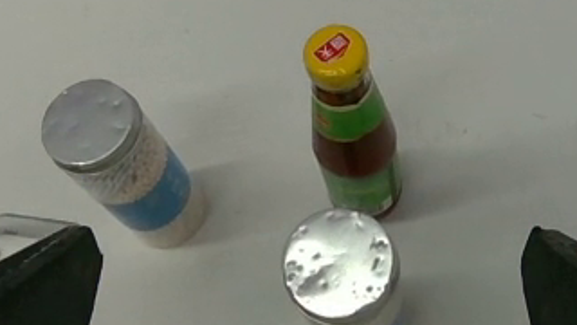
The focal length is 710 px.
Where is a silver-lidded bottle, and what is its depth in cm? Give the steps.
Location: (98, 132)
Edges: (94, 196), (158, 132)
Apparent size = √((158 − 94)² + (196 − 132)²) = 91 px
True size ≈ 5.4 cm
Distance = focal length × true size / apparent size = 710 × 5.4 / 91 = 42.1 cm
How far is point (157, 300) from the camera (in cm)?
50.9
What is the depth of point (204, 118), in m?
0.57
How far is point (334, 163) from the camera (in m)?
0.43
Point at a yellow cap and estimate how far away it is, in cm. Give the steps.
Location: (334, 51)
Edges: (337, 24), (337, 89)
Apparent size = 89 − 24 = 65 px
True size ≈ 3.3 cm
Distance = focal length × true size / apparent size = 710 × 3.3 / 65 = 36.0 cm
